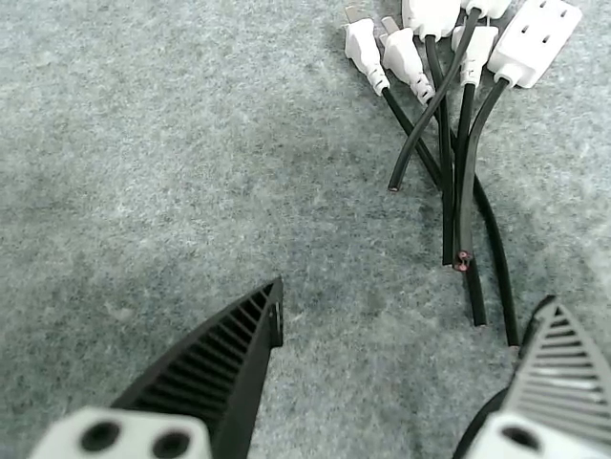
point 606,290 depth (from camera) (cm): 19.0
point 541,171 distance to camera (cm): 21.2
point 510,360 depth (cm): 18.0
straight-line distance point 595,299 to point 541,171 (cm): 6.5
point 100,240 depth estimate (cm): 20.2
distance between point 606,290 and point 338,244 (cm): 11.9
point 338,244 depth (from camera) (cm): 19.9
depth at point 423,32 (cm): 23.1
